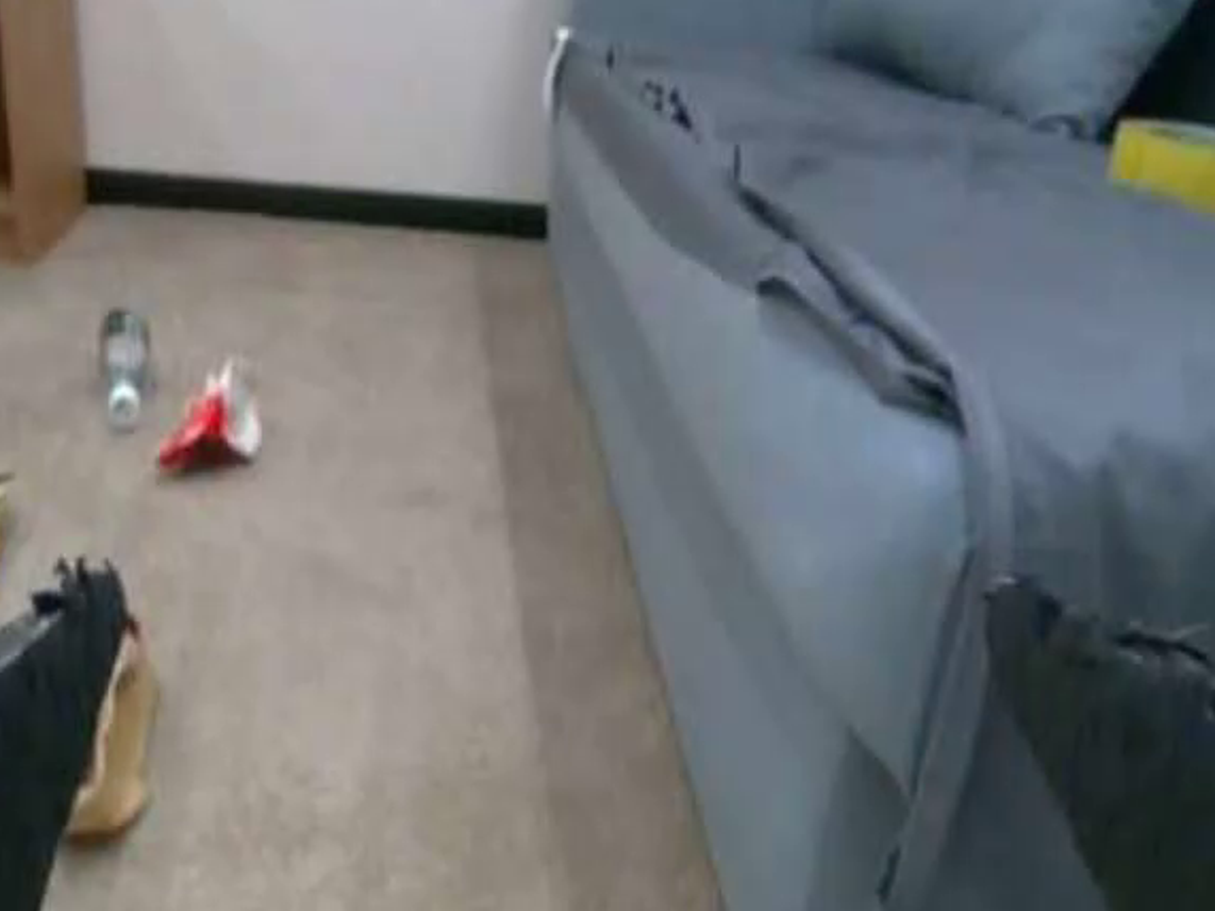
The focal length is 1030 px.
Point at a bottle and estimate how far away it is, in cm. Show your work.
Location: (122, 341)
Edges: (122, 309), (129, 428)
Span in the image = sqrt((129 - 122)**2 + (428 - 309)**2) = 119 px
Physical span ~ 13.0 cm
Distance from the camera = focal length * physical span / span in the image = 1030 * 13.0 / 119 = 112.5 cm
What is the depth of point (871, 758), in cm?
50.5
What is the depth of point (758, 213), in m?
0.684
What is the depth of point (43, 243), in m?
1.626
